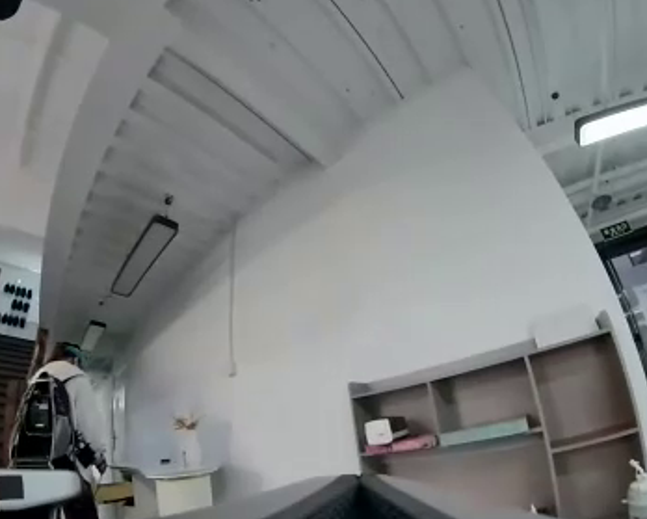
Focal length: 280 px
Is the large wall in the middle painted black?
No, it's white
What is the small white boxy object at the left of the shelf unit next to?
A pink item
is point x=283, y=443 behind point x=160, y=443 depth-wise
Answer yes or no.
no
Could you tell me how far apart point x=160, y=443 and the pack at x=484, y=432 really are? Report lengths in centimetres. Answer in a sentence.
My estimate is 280 cm.
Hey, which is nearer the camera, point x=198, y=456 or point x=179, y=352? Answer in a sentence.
The nearer one is point x=198, y=456.
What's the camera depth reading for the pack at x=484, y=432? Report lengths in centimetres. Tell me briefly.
57 cm.
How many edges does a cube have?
Twelve
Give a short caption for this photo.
Tilted view of a white-walled room with shelves
